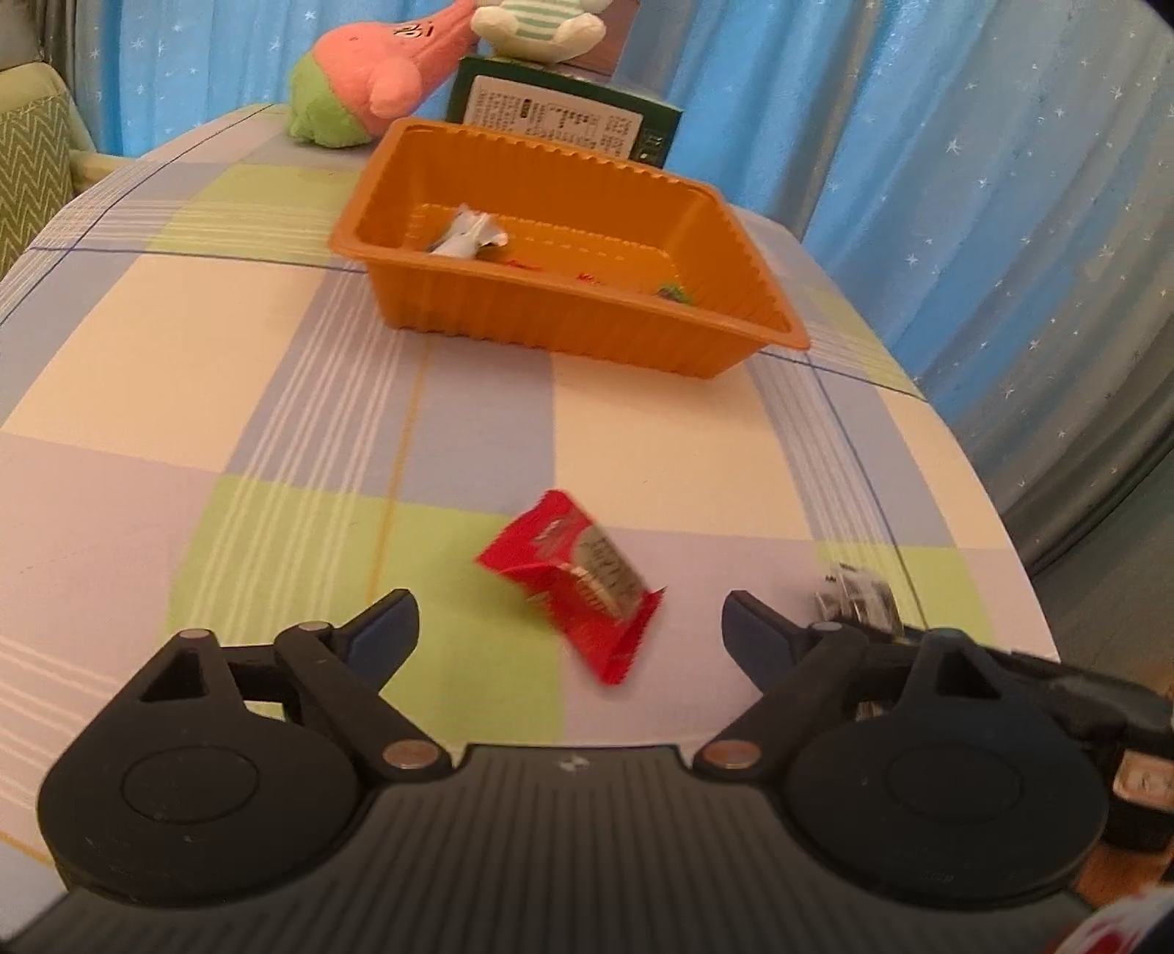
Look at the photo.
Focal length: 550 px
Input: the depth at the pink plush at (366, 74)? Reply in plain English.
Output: Looking through the camera, the pink plush at (366, 74) is about 39.1cm away.
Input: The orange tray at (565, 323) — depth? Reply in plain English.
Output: The orange tray at (565, 323) appears at a camera distance of 29.0cm.
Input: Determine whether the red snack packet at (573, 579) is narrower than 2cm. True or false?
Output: False.
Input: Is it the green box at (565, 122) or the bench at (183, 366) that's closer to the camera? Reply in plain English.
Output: Between the bench at (183, 366) and the green box at (565, 122), the nearer to the camera turns out to be the bench.
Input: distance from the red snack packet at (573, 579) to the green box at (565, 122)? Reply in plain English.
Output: The real-world distance between the red snack packet at (573, 579) and the green box at (565, 122) is approximately 40.8cm.
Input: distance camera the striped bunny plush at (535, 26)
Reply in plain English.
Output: The range from the camera to the striped bunny plush at (535, 26) is 36.2cm.
